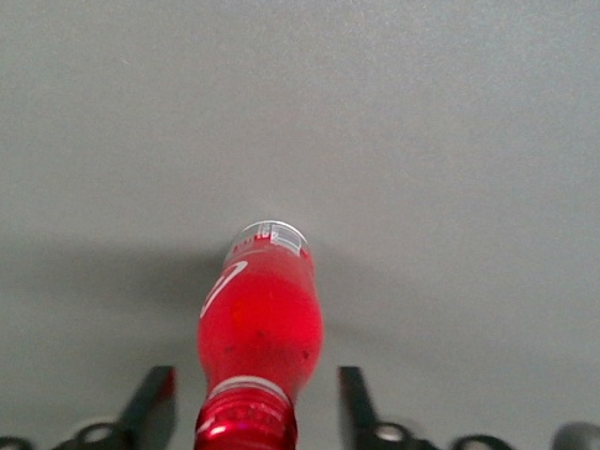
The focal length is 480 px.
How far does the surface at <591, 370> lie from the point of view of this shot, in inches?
12.8 in
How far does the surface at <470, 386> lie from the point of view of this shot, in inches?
12.7 in
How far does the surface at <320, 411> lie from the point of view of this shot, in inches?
12.6 in
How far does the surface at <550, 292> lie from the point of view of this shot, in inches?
12.3 in
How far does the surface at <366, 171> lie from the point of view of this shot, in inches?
11.4 in
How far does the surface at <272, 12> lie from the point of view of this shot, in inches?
10.6 in
